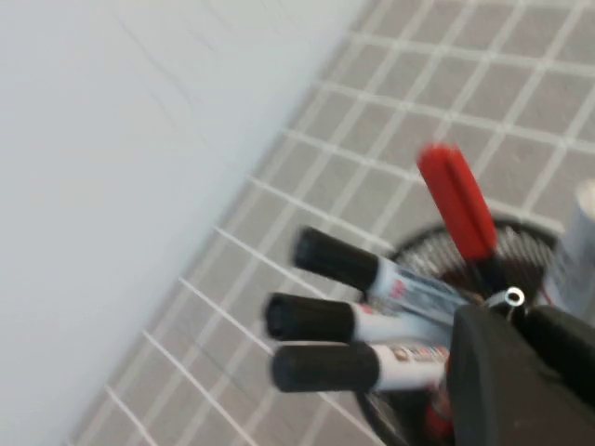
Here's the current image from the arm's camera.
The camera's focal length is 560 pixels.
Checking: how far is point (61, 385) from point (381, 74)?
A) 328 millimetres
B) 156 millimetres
A)
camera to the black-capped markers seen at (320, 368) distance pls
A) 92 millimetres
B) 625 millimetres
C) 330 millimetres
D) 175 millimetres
D)
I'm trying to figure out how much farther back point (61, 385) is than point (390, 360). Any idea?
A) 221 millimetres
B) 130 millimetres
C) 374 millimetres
A)
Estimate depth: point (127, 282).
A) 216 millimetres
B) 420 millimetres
B)
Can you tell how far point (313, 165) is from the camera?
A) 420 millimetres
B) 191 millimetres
A)
